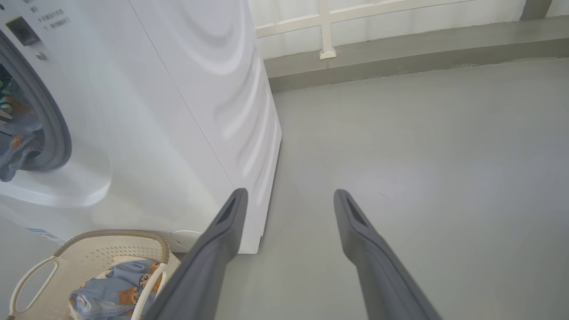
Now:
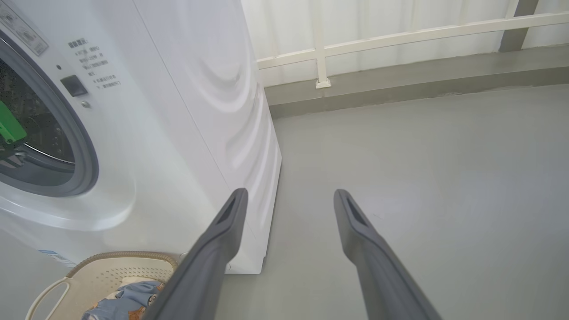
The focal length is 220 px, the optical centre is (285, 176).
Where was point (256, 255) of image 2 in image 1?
[254, 236]
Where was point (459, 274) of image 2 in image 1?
[471, 257]
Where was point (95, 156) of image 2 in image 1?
[64, 122]
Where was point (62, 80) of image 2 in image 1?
[8, 24]
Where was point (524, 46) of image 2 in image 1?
[549, 14]
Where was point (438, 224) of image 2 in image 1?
[449, 204]
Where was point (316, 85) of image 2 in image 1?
[320, 55]
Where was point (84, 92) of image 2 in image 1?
[36, 40]
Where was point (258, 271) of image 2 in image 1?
[254, 251]
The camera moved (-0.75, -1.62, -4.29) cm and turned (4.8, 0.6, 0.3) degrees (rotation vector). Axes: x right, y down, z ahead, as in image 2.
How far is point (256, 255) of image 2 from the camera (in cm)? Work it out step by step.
In image 1: (254, 236)
Lens distortion: small
Without the rotation = (254, 236) rotated by (-4.8, -0.6, -0.3) degrees = (251, 257)
Shift in x = 251 - 256 = -5 px, too small to triangulate
Depth ≈ 49.3 cm
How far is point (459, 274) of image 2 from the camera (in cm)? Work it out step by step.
In image 1: (471, 257)
Lens distortion: small
Without the rotation = (471, 257) rotated by (-4.8, -0.6, -0.3) degrees = (474, 277)
Shift in x = 474 - 459 = 15 px
Pixels from centre = 474 - 285 = 189 px
Depth = (focal length * move right - pixels from centre * move ahead) / shift = (220 * (-0.75) - 189 * (-4.29)) / 15 = (-165 - (-810.81)) / 15 = 645.81 / 15 = 43.1 cm
